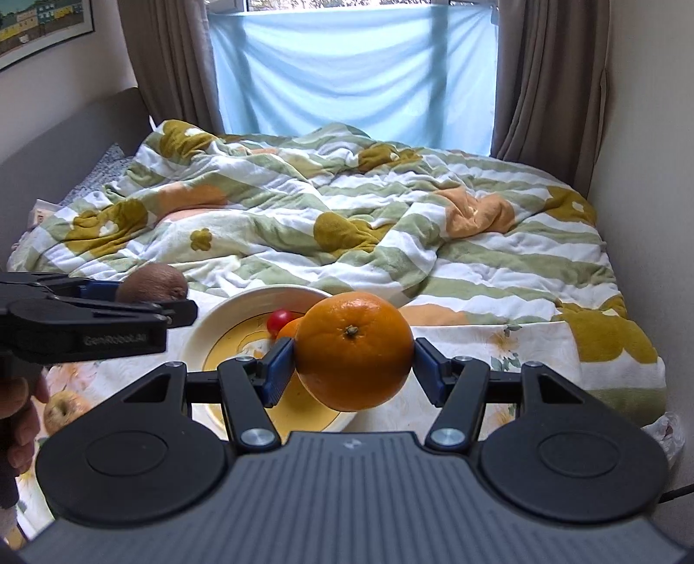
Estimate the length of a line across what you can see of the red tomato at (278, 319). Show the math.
Real size ≈ 3.1 cm
Edges: (268, 331), (288, 310)
Apparent size = √((288 - 268)² + (331 - 310)²) = 29 px
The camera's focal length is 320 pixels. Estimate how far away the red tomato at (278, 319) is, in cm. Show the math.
Depth = focal length · real size / apparent size = 320 · 3.1 / 29 = 34.2 cm
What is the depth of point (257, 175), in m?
0.905
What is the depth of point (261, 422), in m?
0.063
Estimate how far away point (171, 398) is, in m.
0.068
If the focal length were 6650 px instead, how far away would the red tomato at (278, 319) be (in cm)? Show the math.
Depth = focal length · real size / apparent size = 6650 · 3.1 / 29 = 710.9 cm
